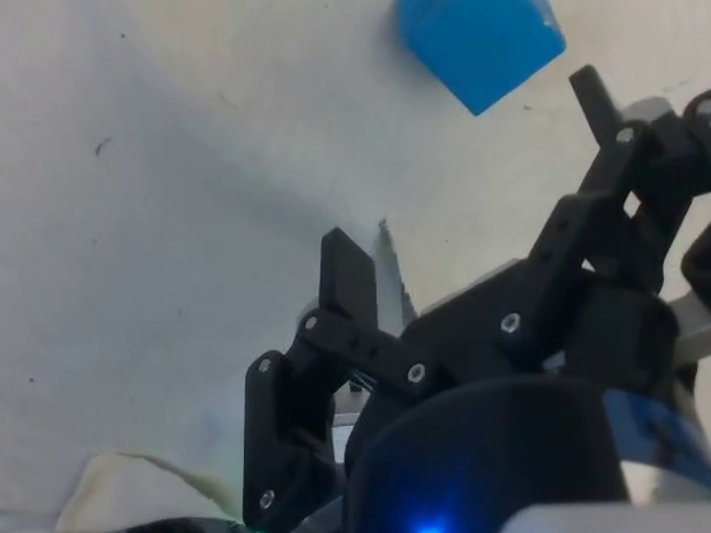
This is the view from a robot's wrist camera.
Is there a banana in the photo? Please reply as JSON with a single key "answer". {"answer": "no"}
Report the depth value at the cube near 480,27. 319 millimetres.
I'm checking: point 275,244 further than 190 millimetres from the camera? Yes.
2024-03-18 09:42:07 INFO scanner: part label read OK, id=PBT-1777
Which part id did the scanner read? PBT-1777
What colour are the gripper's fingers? The gripper's fingers are black.
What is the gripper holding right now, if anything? The gripper isn't holding anything; its fingers are open and empty.
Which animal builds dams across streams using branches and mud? The beaver
Say the depth of point 628,77. 383 millimetres.
